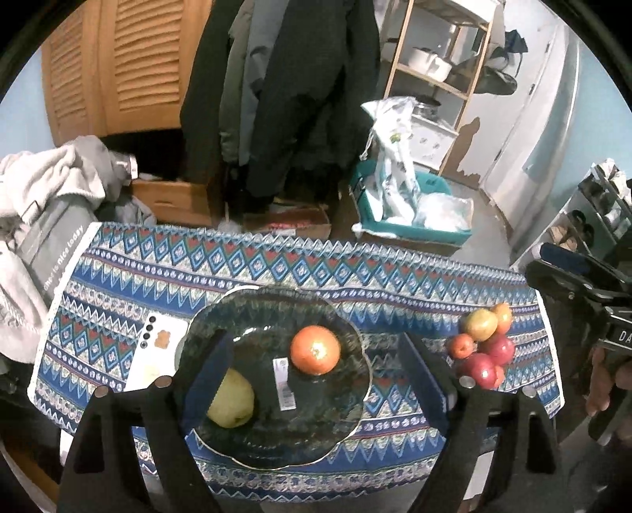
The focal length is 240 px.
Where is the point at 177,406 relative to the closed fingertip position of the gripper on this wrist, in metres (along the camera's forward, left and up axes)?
(-0.070, 0.045, -0.011)

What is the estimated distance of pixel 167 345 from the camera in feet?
0.943

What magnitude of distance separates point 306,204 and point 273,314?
0.605 metres

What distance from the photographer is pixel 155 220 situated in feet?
2.514

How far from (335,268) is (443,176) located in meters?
1.687

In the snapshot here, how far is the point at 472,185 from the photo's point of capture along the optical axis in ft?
5.316

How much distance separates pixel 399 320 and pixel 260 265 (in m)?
0.246

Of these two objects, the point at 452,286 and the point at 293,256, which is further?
the point at 452,286

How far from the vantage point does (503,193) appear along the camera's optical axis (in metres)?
1.410

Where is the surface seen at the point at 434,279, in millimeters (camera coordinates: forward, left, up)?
(441, -238, -26)

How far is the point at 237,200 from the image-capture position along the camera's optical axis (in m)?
0.801

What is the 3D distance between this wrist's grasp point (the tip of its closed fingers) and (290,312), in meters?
0.209

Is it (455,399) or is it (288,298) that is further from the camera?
(288,298)

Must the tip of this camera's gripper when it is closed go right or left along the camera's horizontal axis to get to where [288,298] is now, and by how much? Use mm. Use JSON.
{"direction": "left", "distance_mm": 36}

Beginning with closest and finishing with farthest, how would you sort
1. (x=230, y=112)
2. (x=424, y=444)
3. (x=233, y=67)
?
1. (x=424, y=444)
2. (x=233, y=67)
3. (x=230, y=112)

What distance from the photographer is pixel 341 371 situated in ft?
0.972

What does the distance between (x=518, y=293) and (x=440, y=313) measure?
1.017ft

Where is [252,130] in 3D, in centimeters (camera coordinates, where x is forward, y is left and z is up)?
(45.7, 13.4, 29.6)

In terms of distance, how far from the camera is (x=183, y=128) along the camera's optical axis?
0.462 metres

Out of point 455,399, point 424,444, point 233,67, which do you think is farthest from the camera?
point 233,67

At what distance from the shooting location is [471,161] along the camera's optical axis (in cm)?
146.4

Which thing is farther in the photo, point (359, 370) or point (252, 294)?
point (252, 294)

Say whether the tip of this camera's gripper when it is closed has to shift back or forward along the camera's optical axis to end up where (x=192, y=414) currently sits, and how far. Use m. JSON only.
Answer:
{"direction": "back", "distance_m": 0.067}

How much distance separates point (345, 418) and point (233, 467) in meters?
0.157

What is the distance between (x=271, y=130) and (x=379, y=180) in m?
0.298

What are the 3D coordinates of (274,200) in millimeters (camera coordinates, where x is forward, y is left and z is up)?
(858, 147, 242)

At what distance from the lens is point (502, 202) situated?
1.433m
